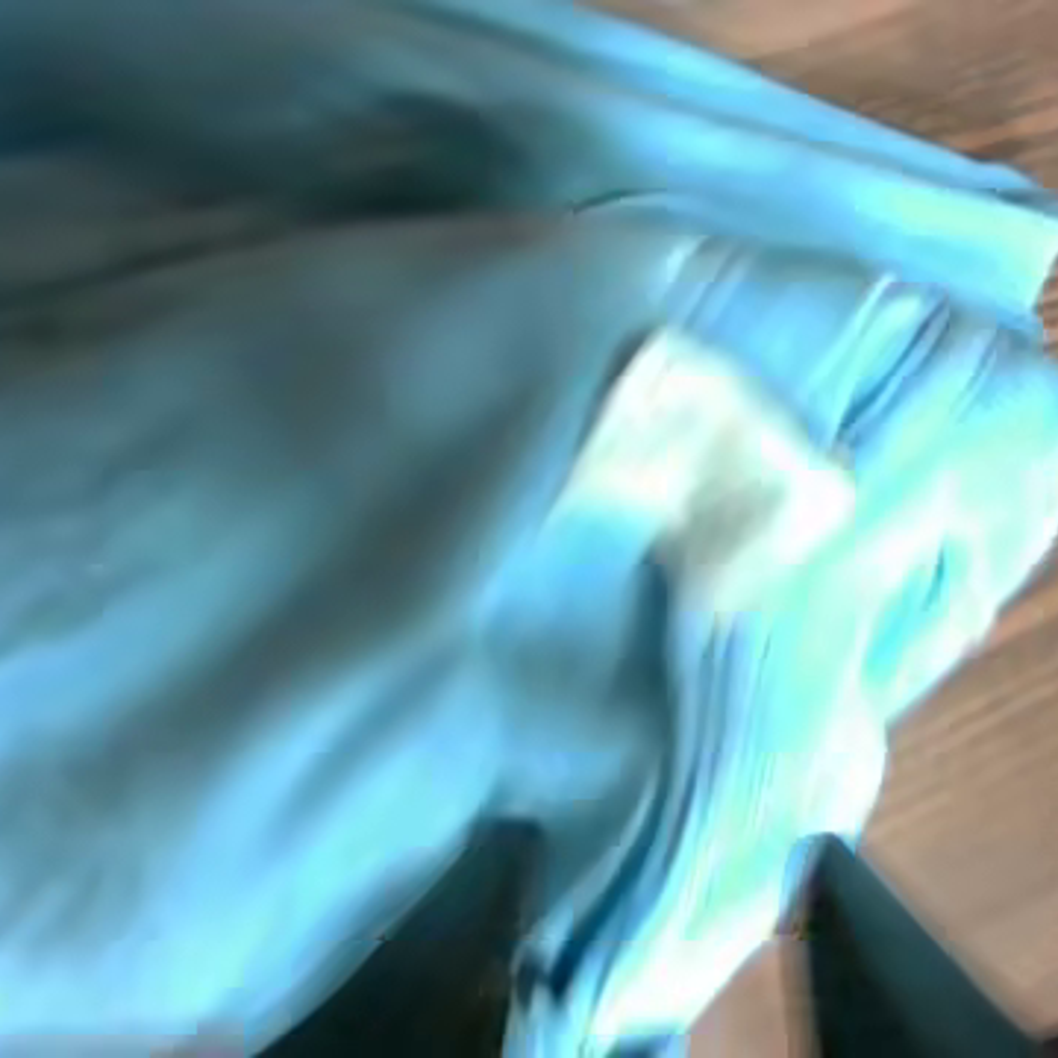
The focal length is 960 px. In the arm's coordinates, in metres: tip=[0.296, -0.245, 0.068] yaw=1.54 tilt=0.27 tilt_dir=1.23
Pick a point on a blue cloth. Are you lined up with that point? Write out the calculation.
Blue cloth: at (192, 627)
Spot straight below the gripper: (589, 638)
Error right in the image ~ -0.047 m
Error up in the image ~ 0.010 m
Image right, in the arm's axes = (cos(yaw), sin(yaw)) = (cos(1.54), sin(1.54)) = (0.031, 1.000)
Image up, in the arm's axes = (-sin(yaw), cos(yaw)) = (-1.000, 0.031)
Move = error right * image right + error up * image up = -0.047 * (0.031, 1.000) + 0.010 * (-1.000, 0.031) = (-0.011, -0.047) m
Goal = tip + move = (0.296, -0.245) + (-0.011, -0.047) = (0.285, -0.292) m
Distance to move = sqrt((-0.011)**2 + (-0.047)**2) = 0.048 m
Lined up (within 0.02 m)? 0.048 >= 0.02, so no
